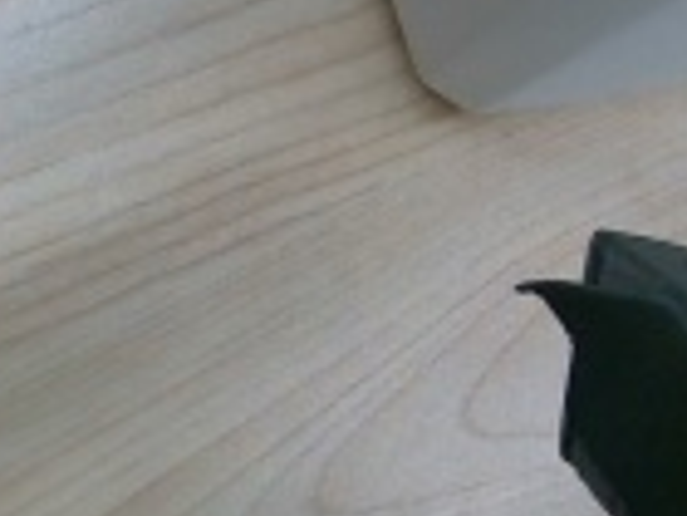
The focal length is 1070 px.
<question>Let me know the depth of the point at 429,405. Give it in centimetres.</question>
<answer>Roughly 19.4 centimeters.</answer>
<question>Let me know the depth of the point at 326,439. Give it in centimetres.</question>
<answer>Roughly 18.8 centimeters.</answer>
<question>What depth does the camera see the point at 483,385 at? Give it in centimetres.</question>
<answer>Roughly 19.7 centimeters.</answer>
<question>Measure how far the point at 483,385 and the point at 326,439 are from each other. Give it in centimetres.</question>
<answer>Roughly 3.1 centimeters.</answer>
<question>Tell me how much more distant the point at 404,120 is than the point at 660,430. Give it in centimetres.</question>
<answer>Roughly 10.1 centimeters.</answer>
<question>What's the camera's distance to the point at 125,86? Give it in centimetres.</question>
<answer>Roughly 18.6 centimeters.</answer>
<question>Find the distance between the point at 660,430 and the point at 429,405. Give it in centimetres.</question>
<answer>Roughly 9.7 centimeters.</answer>
